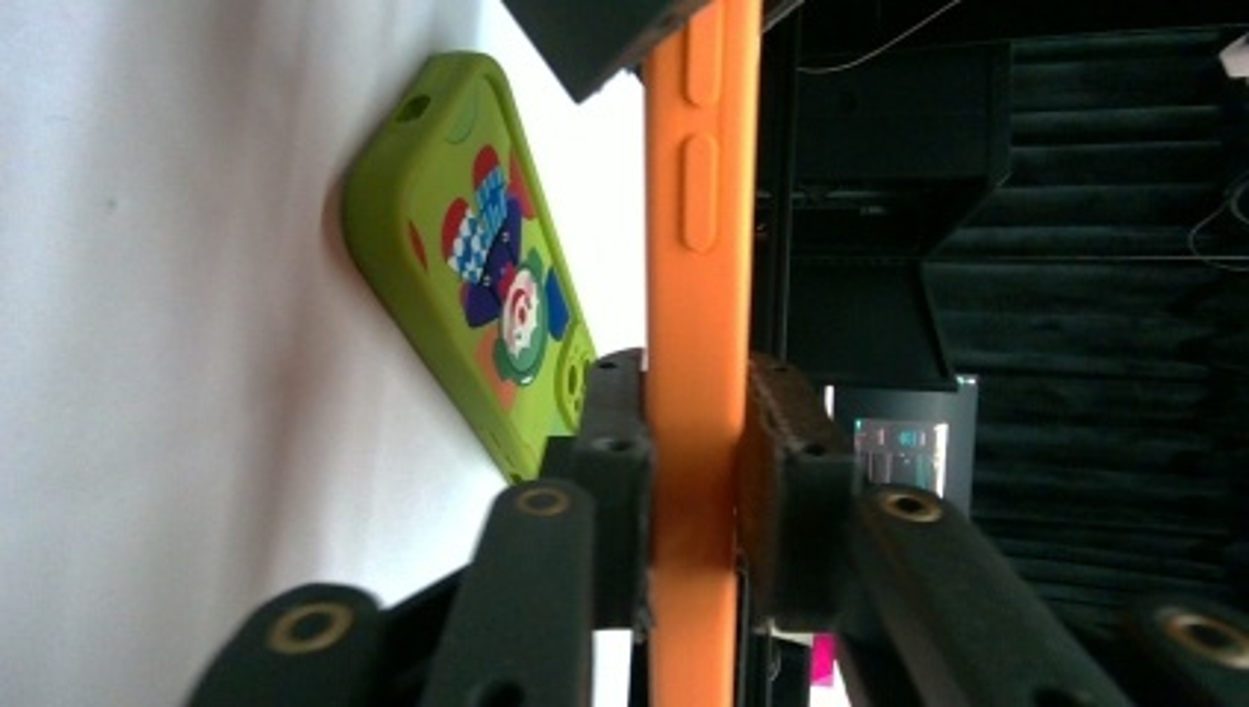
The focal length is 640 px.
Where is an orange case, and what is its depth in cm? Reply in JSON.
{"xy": [705, 63], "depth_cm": 6.9}
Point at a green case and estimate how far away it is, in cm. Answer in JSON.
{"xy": [452, 243], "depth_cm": 16.1}
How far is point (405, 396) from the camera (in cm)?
16.4
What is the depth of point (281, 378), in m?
0.12
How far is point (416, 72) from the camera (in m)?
0.16
